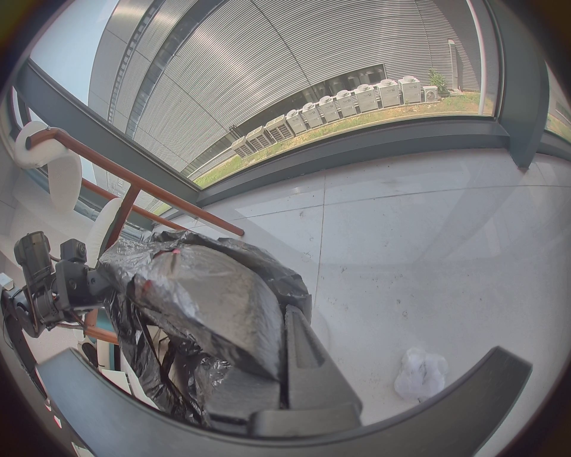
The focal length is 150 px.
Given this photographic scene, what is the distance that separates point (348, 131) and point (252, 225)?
46.3 cm

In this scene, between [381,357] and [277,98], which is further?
[277,98]

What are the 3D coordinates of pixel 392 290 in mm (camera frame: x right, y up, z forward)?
(219, -124, 263)

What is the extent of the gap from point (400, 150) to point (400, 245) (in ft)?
0.903

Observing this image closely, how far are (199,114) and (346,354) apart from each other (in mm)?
824

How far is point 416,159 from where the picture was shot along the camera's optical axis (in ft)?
1.073

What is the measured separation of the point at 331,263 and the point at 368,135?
388 mm

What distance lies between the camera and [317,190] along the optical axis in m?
0.470

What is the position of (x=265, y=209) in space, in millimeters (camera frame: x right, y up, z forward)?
(-70, 74, 564)

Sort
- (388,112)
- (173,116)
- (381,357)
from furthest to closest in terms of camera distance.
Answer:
1. (173,116)
2. (388,112)
3. (381,357)

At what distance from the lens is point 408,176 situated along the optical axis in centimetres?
32.7

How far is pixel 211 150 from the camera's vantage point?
23.22 inches

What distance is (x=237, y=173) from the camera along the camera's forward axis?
2.287ft

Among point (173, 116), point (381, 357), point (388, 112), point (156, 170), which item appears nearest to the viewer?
point (381, 357)

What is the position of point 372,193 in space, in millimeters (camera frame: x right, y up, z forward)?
(231, 93, 368)

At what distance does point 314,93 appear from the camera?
0.347m

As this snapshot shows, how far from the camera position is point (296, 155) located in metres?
0.519

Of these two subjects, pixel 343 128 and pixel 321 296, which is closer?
pixel 321 296

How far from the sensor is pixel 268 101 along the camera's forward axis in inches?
15.22

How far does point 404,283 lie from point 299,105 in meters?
0.535

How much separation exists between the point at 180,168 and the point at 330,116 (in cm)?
77.8

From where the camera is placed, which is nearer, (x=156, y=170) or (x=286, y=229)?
(x=286, y=229)

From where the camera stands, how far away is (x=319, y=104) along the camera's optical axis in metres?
0.372
